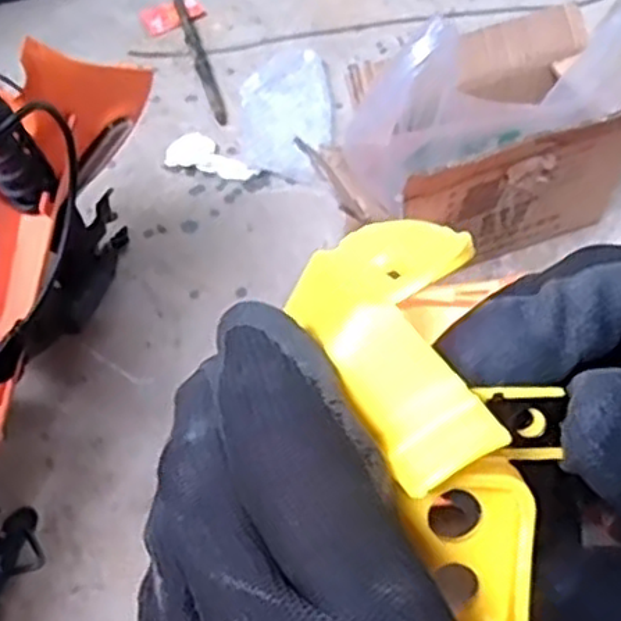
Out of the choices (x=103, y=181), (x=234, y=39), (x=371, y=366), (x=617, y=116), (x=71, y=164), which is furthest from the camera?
(x=234, y=39)

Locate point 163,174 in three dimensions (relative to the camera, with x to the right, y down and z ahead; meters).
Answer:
(-0.188, -0.174, 1.047)

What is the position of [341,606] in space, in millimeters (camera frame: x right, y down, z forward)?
(5, 49, 138)

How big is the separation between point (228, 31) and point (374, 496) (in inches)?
46.14

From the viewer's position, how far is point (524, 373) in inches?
6.79

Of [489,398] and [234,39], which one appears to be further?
[234,39]

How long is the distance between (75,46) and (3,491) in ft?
2.330

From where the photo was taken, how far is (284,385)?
0.513 feet

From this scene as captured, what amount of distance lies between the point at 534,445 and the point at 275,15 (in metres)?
1.165

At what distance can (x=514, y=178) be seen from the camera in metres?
0.833

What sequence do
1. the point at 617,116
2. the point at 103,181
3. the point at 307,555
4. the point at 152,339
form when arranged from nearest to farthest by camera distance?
the point at 307,555
the point at 617,116
the point at 152,339
the point at 103,181

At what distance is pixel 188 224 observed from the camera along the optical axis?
1.003 m

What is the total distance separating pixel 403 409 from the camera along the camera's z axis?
16.4 cm

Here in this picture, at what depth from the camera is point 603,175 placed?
90.6cm

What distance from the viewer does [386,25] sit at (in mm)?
1229

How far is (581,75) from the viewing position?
837 mm

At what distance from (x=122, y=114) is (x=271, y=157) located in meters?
0.311

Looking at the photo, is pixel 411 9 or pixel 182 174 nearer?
pixel 182 174

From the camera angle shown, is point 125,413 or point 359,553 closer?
point 359,553

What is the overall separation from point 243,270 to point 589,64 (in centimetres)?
42.9

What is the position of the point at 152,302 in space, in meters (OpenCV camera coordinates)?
(-0.178, -0.009, 0.925)

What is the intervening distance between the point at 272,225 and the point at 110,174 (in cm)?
22.4

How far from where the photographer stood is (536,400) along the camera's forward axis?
0.166 m
